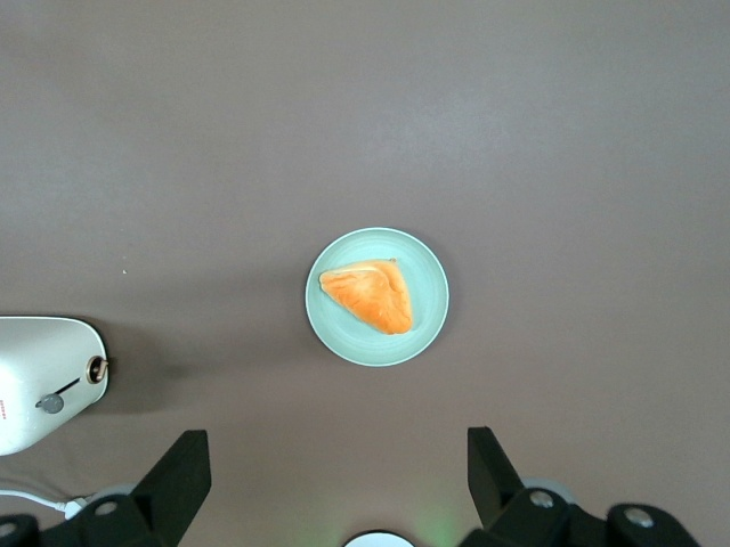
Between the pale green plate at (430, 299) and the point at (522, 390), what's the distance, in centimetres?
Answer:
20.5 centimetres.
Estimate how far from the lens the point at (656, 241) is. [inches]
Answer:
24.4 inches.
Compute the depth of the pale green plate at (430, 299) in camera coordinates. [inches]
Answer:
24.6 inches.
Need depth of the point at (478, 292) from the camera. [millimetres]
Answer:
633 millimetres.
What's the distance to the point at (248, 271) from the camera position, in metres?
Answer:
0.629 metres.
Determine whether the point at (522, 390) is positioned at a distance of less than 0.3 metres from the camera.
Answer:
No.
